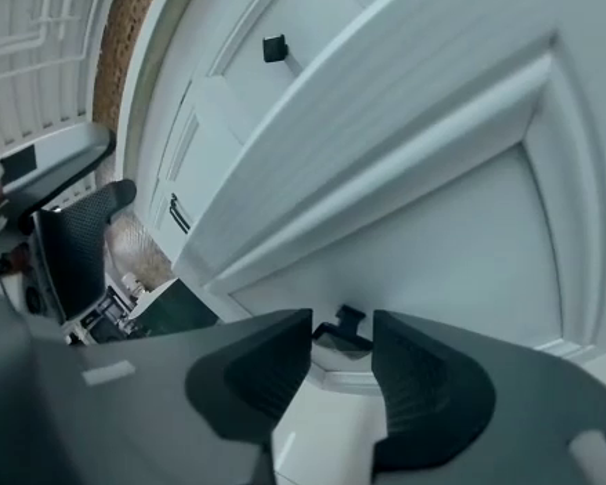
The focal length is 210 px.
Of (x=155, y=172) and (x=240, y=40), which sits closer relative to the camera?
(x=240, y=40)

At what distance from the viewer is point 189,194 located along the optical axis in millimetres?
433

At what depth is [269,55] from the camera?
0.592 ft

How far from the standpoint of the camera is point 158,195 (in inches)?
20.32

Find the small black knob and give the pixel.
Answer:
[347,326]

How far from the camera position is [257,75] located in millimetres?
214

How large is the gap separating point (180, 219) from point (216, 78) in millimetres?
346

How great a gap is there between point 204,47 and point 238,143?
154 mm

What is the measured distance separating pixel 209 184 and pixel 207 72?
0.197m

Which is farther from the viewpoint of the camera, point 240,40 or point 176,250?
point 176,250

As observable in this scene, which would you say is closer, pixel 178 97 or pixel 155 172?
pixel 178 97

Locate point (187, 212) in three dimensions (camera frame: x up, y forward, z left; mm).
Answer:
(65, 479, 279)

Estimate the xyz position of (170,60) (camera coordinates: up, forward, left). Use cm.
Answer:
(29.3, 25.4, 24.4)

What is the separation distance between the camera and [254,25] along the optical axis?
174 mm

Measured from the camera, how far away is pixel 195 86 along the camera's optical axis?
26.4 cm

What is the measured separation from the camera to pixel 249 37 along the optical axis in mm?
187

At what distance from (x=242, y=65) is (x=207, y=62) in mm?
66

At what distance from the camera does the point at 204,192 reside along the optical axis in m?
0.402
